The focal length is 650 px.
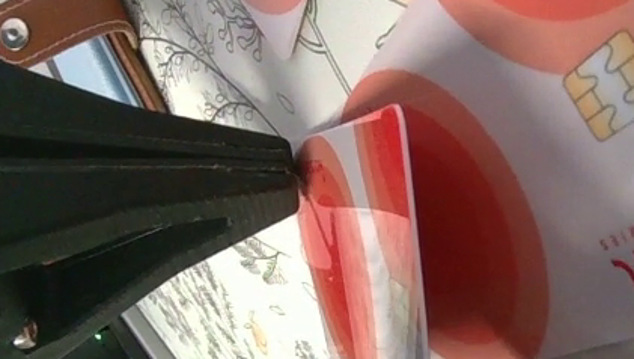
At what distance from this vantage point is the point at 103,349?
1.556ft

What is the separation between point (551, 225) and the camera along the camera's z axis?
0.277 ft

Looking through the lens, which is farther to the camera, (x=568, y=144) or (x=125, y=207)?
(x=125, y=207)

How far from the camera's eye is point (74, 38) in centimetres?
20.4

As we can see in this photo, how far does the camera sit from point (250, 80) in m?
0.15

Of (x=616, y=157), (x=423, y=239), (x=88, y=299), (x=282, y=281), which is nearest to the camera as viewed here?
(x=616, y=157)

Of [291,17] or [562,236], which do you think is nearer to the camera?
[562,236]

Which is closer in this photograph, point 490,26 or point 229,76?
point 490,26

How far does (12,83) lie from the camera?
124mm

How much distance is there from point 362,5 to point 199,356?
0.854 feet

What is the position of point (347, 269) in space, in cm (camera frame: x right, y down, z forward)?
(0.6, 1.8, 13.2)

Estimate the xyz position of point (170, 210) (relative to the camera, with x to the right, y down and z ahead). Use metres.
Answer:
(-0.027, 0.006, 0.125)

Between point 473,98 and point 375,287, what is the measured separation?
0.142 ft

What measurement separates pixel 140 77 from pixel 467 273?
0.492 ft

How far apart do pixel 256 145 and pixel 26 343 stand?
0.06 metres

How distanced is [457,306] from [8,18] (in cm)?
16.7

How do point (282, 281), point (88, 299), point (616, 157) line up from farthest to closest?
point (282, 281)
point (88, 299)
point (616, 157)

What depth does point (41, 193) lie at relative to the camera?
0.12 metres

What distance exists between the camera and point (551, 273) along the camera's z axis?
8.8cm

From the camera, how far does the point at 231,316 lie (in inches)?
9.82

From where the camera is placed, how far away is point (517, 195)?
88 mm

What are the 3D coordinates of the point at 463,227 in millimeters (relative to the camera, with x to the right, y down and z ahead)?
(23, 8, 101)
